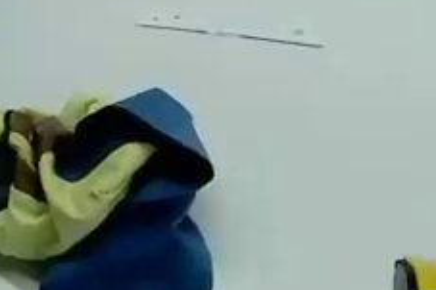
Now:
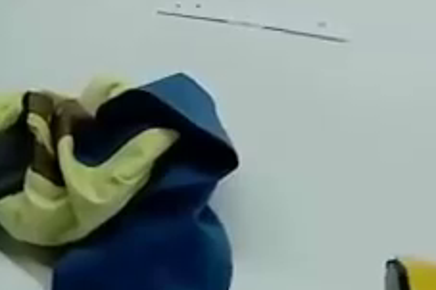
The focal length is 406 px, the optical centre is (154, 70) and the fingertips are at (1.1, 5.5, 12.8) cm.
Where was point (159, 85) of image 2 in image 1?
[134, 100]
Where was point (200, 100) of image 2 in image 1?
[176, 114]
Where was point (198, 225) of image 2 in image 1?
[178, 236]
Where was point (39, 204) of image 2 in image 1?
[23, 220]
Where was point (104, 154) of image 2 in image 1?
[83, 170]
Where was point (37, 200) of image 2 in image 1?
[21, 216]
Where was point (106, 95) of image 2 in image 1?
[84, 111]
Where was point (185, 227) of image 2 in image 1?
[164, 238]
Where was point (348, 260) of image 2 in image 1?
[329, 265]
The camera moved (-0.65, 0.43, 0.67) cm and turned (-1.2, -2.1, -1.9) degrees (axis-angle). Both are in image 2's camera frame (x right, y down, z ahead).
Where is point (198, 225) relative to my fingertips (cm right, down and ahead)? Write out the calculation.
Same point in image 1: (178, 236)
Lens distortion: too large to triangulate
Depth ≈ 22.6 cm
Right of the camera ≈ 2.6 cm
Down from the camera ≈ 9.2 cm
From the fingertips = (right, down, depth) − fingertips = (2.6, 9.2, 22.6) − (1.1, 5.5, 12.8) = (1.5, 3.7, 9.8) cm
Between the fingers? no
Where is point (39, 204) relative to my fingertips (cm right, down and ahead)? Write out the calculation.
Same point in image 1: (23, 220)
Lens distortion: too large to triangulate
Depth ≈ 23.5 cm
Right of the camera ≈ -7.1 cm
Down from the camera ≈ 8.3 cm
From the fingertips = (right, down, depth) − fingertips = (-7.1, 8.3, 23.5) − (1.1, 5.5, 12.8) = (-8.2, 2.8, 10.7) cm
Between the fingers? no
